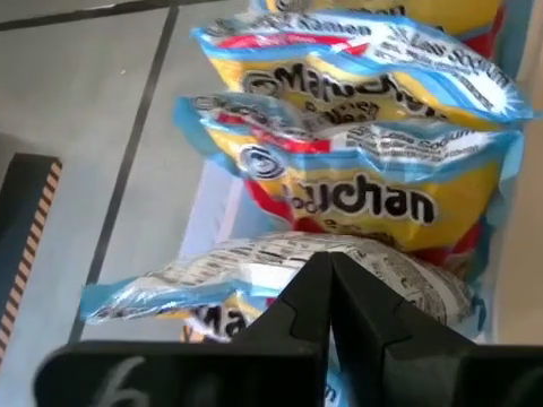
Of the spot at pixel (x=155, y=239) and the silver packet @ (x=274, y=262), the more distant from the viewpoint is the spot at pixel (x=155, y=239).
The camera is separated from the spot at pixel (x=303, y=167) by 5 inches.
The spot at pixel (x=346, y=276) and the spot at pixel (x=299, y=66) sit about 3 inches from each other.
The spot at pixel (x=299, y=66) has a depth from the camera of 5 inches.
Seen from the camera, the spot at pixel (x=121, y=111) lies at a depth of 71 inches.
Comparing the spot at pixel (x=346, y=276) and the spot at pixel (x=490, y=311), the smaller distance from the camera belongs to the spot at pixel (x=346, y=276).
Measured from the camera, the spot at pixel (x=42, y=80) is 89 inches away.
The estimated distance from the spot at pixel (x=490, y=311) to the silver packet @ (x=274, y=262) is 5 inches.
